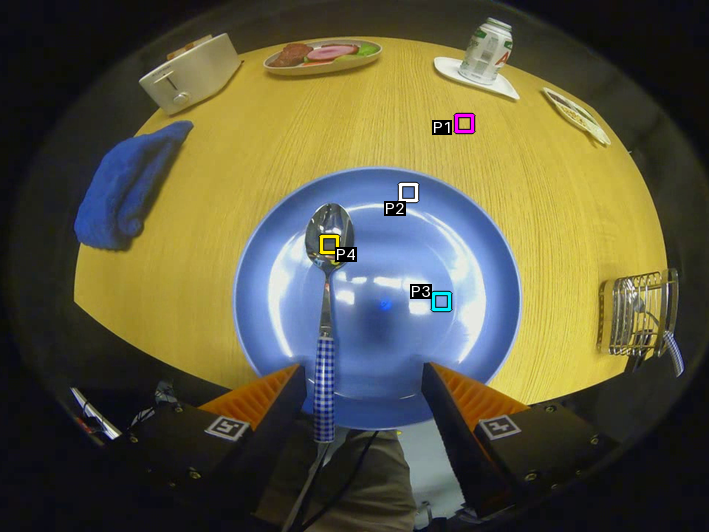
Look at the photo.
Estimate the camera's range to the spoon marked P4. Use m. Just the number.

0.169

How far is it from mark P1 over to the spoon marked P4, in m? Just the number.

0.229

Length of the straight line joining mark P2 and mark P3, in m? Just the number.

0.101

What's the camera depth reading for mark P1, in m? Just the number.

0.212

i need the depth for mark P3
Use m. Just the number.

0.175

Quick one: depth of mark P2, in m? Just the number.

0.180

